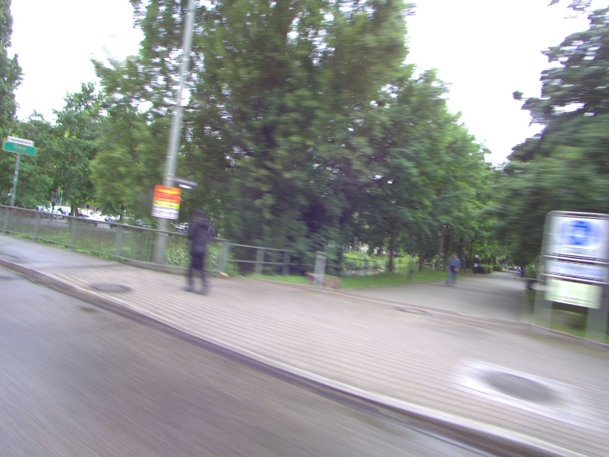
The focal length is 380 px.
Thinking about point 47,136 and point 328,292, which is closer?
point 328,292

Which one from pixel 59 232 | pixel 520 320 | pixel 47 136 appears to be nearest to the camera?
pixel 520 320

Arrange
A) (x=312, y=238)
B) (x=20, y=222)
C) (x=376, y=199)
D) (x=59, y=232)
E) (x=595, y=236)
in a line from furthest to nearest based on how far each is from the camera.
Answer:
(x=376, y=199), (x=312, y=238), (x=20, y=222), (x=59, y=232), (x=595, y=236)

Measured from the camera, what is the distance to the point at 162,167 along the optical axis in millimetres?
11787

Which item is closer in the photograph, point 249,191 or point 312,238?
point 249,191

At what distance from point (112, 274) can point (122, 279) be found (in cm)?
50

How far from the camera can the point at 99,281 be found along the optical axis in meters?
7.39

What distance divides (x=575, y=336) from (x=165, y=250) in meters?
10.0

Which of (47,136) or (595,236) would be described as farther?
(47,136)

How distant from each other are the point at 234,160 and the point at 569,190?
34.2 ft

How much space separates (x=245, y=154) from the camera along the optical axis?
13.6 meters

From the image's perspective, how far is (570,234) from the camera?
23.6 ft

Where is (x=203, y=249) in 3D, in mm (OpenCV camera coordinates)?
(-2029, 406, 7450)

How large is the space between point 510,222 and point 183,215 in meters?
12.4

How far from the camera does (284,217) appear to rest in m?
13.5

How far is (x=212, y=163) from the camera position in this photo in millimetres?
13211

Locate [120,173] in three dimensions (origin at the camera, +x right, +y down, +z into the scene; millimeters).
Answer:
(-6572, -1879, 13346)

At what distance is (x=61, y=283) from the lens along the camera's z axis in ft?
23.1

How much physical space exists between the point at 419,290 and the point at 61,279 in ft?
42.2

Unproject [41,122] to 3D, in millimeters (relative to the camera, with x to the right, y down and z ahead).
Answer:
(-25376, -9786, 36185)

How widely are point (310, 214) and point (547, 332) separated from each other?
11.4 m

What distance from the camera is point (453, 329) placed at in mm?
7222

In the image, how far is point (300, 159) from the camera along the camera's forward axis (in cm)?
1280
